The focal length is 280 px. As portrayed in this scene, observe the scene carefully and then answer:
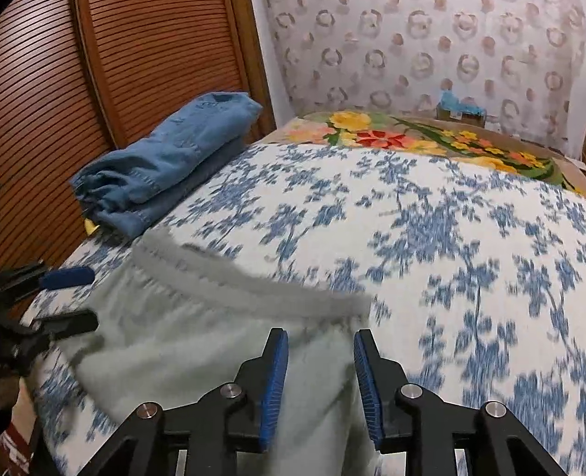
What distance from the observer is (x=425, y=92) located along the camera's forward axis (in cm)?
164.0

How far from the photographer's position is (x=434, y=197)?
0.285m

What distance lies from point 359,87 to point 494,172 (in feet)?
6.126

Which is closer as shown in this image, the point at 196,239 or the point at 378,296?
the point at 378,296

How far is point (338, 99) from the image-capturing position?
6.556 ft

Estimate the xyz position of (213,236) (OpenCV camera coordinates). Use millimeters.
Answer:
(-87, -2, 308)

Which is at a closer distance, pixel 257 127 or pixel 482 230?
pixel 482 230

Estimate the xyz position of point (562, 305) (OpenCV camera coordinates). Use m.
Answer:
(0.220, 0.049, 0.151)

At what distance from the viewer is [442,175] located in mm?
317

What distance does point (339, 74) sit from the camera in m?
1.856

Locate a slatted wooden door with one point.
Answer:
(47,90)

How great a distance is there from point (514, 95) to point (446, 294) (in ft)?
6.471

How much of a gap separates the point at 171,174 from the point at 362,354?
337 millimetres

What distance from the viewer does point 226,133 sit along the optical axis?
409mm

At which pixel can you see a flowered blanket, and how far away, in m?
[415, 141], 1.052 m

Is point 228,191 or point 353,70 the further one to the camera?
point 353,70

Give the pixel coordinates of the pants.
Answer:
[176,343]

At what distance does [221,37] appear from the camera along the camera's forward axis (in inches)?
39.03

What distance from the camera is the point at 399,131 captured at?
1.146 metres

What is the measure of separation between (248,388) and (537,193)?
0.386 metres
